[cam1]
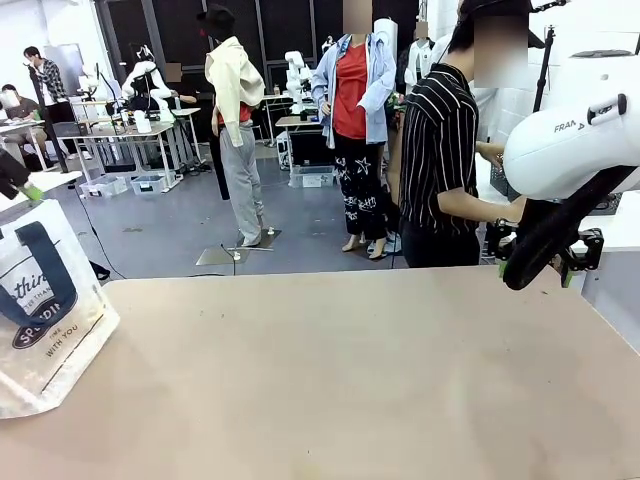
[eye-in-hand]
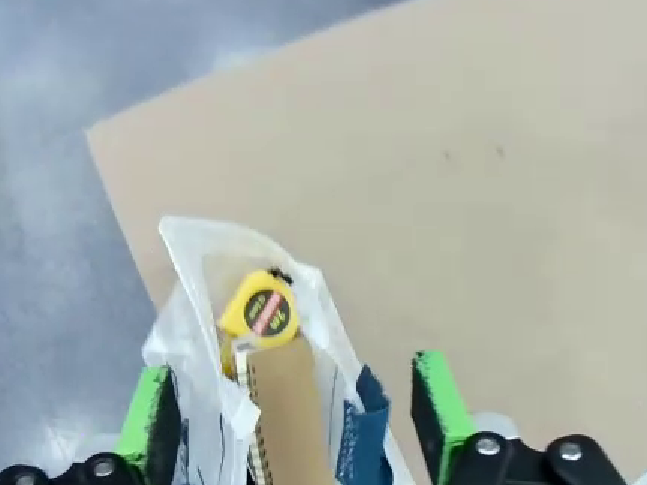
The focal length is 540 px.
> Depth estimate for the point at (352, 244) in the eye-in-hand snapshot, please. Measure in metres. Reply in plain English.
The camera is 0.51 meters from the point at (352, 244) in the eye-in-hand snapshot.
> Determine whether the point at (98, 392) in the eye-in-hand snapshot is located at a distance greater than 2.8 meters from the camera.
No.
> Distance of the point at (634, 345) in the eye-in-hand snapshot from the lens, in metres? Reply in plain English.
0.53 meters or so.
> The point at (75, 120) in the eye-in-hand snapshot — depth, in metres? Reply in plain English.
It's 1.38 meters away.
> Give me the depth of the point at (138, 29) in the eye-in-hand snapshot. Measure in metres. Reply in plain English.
I'd say 1.42 meters.
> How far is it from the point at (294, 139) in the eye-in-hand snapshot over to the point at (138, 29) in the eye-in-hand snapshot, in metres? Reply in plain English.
Straight line: 1.16 meters.
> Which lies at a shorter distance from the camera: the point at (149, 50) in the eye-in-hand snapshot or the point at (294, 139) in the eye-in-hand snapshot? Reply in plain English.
the point at (294, 139) in the eye-in-hand snapshot
